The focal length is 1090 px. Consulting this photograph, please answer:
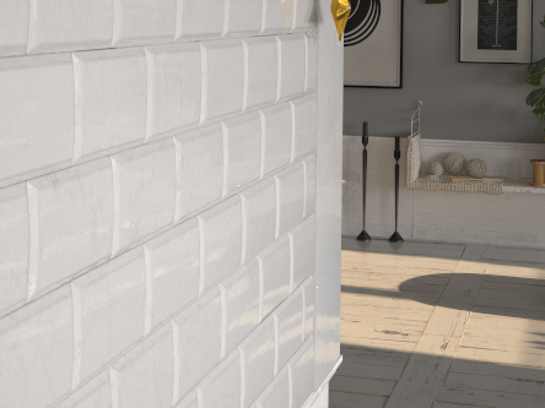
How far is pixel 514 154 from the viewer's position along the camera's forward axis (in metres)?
6.25

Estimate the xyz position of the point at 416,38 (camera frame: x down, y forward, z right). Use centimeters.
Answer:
(-96, 629, 85)

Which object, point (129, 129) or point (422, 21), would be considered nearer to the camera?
point (129, 129)

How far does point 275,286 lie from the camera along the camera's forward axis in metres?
1.91

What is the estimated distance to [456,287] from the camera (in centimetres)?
541

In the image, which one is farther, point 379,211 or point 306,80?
point 379,211

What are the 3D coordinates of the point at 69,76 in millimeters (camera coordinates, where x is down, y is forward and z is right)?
(-130, 1104, -207)

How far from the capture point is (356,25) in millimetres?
6351

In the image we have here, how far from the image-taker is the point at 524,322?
484cm

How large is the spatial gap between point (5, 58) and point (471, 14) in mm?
5429

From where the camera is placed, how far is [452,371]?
4.21 metres

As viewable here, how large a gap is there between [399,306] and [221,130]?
3.59 metres

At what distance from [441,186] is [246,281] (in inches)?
176

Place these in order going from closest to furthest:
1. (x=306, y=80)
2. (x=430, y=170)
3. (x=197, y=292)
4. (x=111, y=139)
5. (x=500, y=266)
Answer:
(x=111, y=139) < (x=197, y=292) < (x=306, y=80) < (x=500, y=266) < (x=430, y=170)

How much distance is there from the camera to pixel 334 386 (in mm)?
4045

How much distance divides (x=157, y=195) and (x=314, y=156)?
2.76 feet

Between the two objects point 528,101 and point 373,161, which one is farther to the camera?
point 373,161

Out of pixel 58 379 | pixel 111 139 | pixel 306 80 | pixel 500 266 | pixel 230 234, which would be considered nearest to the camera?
pixel 58 379

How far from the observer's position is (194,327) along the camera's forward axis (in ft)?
5.00

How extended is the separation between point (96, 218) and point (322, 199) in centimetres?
107

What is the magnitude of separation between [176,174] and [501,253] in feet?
16.2

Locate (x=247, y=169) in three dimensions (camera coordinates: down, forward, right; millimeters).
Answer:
(-54, 1712, -39)

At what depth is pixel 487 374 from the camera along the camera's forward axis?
4183 mm
